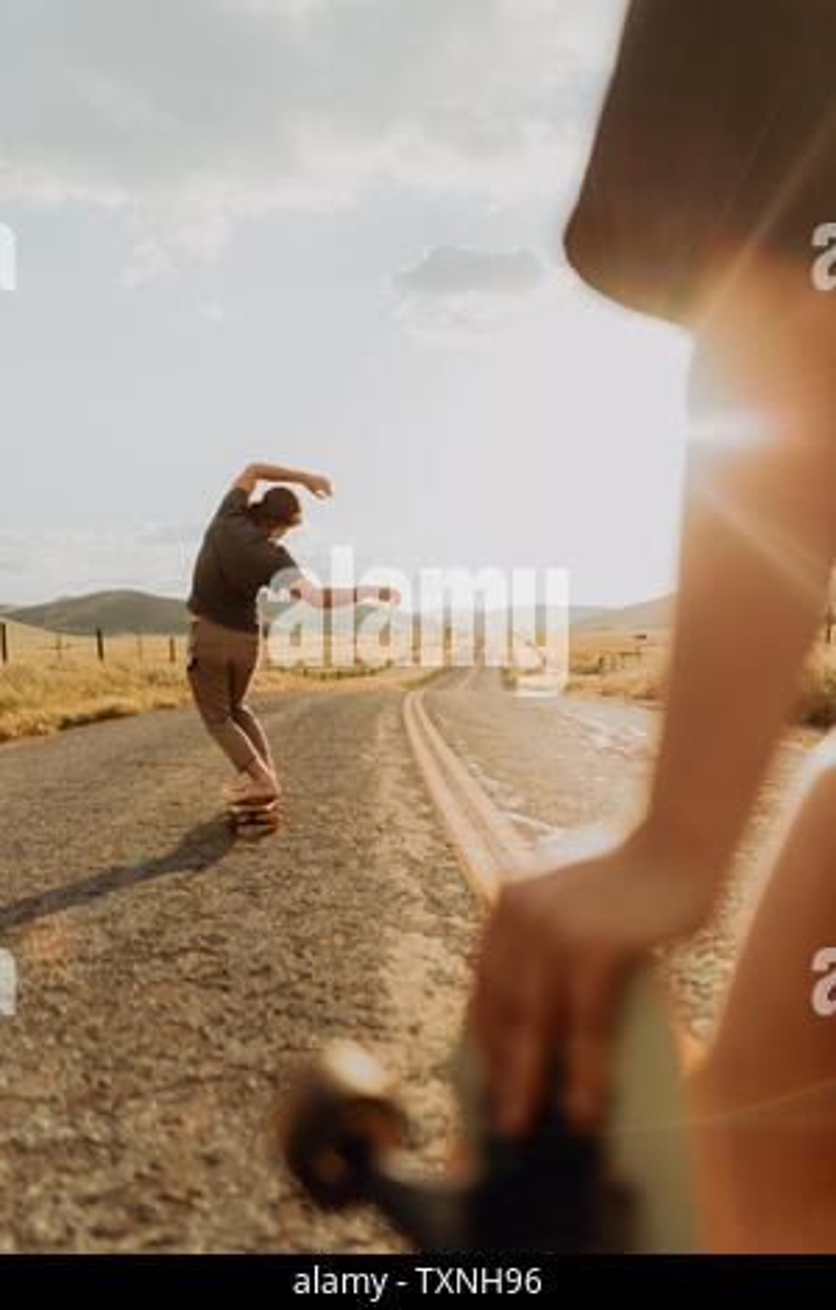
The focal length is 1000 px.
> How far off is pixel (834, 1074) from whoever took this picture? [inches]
15 inches
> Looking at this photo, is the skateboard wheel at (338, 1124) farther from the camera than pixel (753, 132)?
yes
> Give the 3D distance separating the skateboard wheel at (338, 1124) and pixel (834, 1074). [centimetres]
20 centimetres
